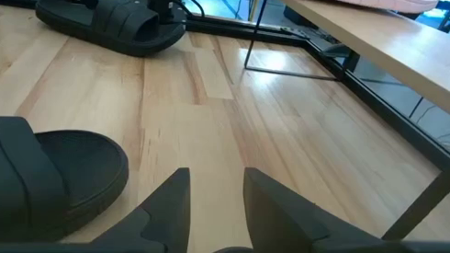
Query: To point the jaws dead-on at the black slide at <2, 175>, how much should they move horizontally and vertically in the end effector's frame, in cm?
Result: left: 12.7, down: 3.6
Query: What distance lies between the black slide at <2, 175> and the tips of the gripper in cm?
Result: 14.7
